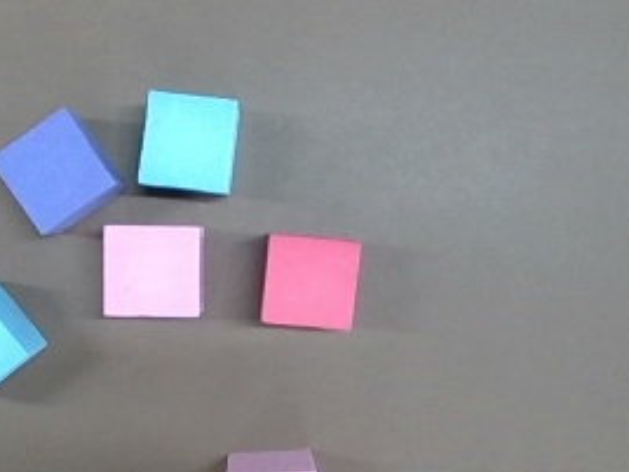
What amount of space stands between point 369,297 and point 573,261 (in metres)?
0.149

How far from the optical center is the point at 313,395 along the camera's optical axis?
2.153 feet

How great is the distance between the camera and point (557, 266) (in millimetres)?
665

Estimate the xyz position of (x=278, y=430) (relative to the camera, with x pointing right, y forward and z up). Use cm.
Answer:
(-2.7, 65.5, -14.2)

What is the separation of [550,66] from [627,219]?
123 millimetres

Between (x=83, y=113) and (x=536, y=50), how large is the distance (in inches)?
12.82

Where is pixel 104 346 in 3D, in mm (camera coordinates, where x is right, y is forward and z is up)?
(-153, 648, -80)

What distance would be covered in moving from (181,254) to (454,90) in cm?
22.9

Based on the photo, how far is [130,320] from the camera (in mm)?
650

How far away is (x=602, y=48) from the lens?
0.666 m

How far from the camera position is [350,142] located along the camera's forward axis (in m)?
0.657

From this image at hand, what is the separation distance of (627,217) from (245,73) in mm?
293

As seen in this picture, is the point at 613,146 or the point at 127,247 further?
the point at 613,146

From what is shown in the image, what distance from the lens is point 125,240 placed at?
1.940 feet

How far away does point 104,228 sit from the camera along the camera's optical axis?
59.1 cm

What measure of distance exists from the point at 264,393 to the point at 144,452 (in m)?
0.098

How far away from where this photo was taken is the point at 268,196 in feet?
2.146

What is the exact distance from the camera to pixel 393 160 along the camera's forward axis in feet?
2.160

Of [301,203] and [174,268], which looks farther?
[301,203]

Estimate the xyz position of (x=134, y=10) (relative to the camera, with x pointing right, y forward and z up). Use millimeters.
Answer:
(-128, 648, 160)
